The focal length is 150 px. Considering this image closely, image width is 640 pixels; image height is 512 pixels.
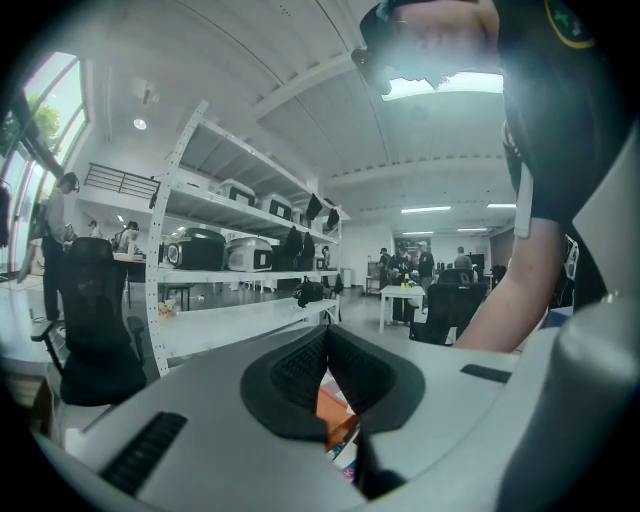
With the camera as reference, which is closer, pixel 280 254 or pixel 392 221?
pixel 280 254

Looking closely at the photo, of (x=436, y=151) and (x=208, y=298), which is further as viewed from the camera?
(x=208, y=298)

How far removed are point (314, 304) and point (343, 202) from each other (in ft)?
10.057

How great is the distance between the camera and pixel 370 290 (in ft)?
16.046

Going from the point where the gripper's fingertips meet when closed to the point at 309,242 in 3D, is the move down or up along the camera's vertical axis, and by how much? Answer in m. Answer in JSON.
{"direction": "up", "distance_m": 0.163}

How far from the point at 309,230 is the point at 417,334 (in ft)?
4.564

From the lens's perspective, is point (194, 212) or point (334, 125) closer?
point (194, 212)

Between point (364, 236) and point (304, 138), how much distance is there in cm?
378.7

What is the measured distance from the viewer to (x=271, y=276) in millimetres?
1048

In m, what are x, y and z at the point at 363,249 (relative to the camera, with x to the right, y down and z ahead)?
(1.402, -0.161, 5.090)

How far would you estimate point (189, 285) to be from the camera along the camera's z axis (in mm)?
1743

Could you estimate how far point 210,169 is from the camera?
1.008 metres

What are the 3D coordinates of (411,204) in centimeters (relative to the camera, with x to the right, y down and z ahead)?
(252.7, -141.9, 383.2)

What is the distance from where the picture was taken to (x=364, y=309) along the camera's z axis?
3400 millimetres

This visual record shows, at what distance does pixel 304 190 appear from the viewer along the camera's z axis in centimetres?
144.2

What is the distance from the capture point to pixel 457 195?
113.91 inches

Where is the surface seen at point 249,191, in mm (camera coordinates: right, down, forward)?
(-570, -489, 1058)

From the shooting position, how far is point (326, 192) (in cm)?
340.0

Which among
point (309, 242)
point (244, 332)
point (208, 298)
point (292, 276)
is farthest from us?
point (208, 298)

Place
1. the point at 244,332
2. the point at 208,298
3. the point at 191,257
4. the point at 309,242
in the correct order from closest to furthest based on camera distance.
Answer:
the point at 191,257
the point at 244,332
the point at 309,242
the point at 208,298

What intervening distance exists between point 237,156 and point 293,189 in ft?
2.072

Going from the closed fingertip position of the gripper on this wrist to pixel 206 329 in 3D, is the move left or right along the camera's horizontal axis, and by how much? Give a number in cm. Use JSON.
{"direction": "left", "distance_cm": 75.1}

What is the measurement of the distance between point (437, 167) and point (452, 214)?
3.170 m

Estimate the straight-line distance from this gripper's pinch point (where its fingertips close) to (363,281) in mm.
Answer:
5242

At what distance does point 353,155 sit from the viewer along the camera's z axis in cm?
222.7

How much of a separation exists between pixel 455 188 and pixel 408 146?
1909 millimetres

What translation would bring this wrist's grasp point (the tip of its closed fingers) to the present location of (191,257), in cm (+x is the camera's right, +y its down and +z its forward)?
(-75.6, -3.4, 59.2)
